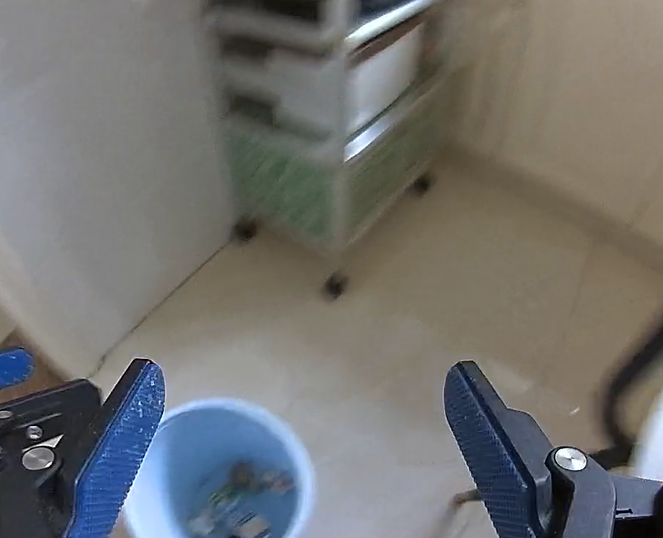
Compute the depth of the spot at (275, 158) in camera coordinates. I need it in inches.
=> The spot at (275, 158) sits about 32.6 in away.
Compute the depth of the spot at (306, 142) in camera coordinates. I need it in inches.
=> The spot at (306, 142) sits about 29.7 in away.
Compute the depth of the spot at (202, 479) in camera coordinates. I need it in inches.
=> The spot at (202, 479) sits about 26.1 in away.
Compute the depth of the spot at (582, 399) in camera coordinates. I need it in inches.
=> The spot at (582, 399) sits about 31.4 in away.
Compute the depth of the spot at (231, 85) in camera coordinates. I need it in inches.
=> The spot at (231, 85) sits about 30.1 in away.
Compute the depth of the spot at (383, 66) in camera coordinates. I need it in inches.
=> The spot at (383, 66) sits about 27.8 in away.
